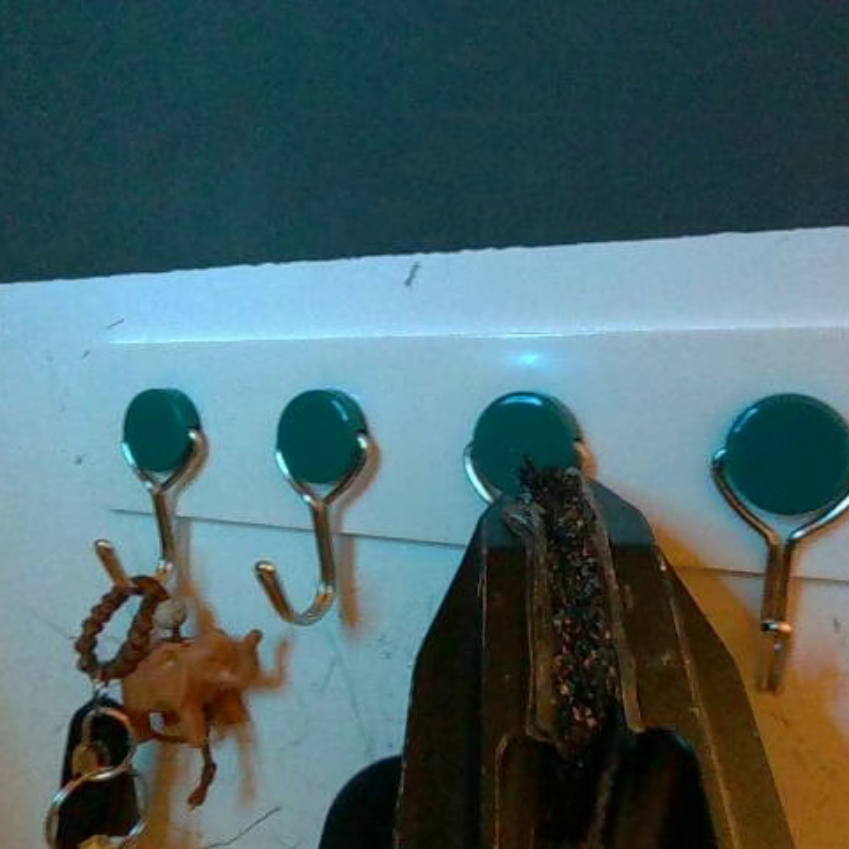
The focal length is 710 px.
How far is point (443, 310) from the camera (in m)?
0.132
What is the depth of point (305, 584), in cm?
14.0
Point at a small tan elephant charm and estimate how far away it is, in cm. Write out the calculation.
Pixel: (191, 681)
Edges: (144, 660), (239, 724)
Size in the image = √((239 - 144)² + (724 - 660)²) = 115 px
Real size ≈ 2.3 cm
Depth = focal length × real size / size in the image = 710 × 2.3 / 115 = 14.2 cm
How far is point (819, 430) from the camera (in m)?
0.103
